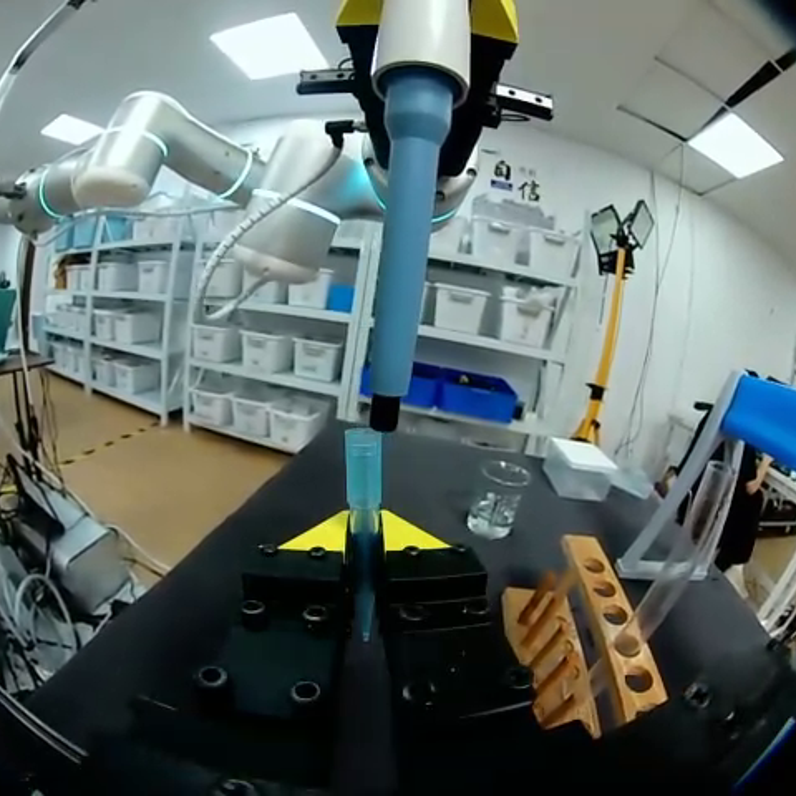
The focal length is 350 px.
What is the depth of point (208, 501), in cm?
155.3
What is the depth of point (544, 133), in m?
1.838
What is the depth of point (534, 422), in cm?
185.9
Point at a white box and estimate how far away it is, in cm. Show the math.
Location: (461, 305)
Edge pixels: (454, 329), (462, 286)
Apparent span = √((462 - 454)² + (329 - 286)²) = 44 px
Physical span ≈ 23.0 cm
Depth = focal length · physical span / apparent span = 350 · 23.0 / 44 = 183.0 cm
